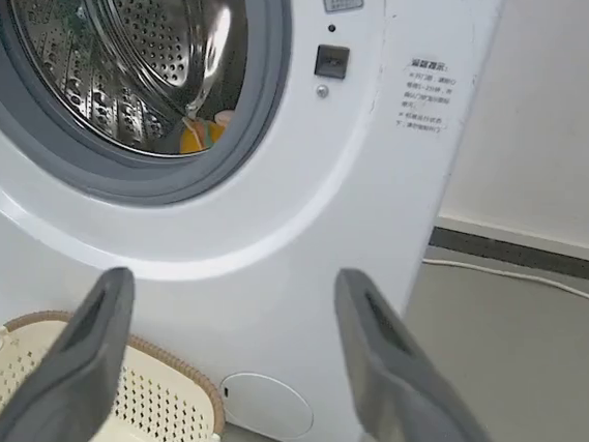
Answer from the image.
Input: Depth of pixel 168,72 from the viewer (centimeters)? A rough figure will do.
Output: About 83 cm
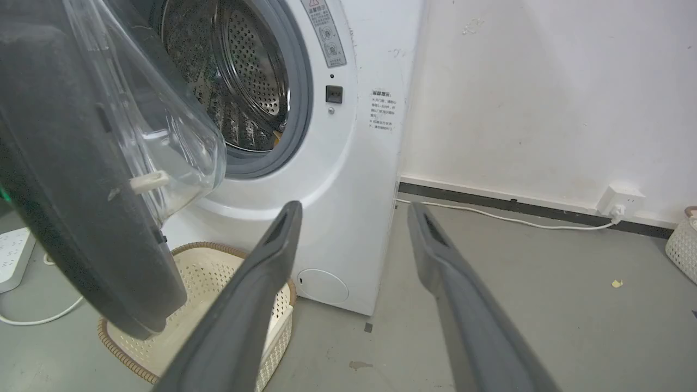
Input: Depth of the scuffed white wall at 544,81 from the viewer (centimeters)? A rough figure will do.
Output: About 70 cm
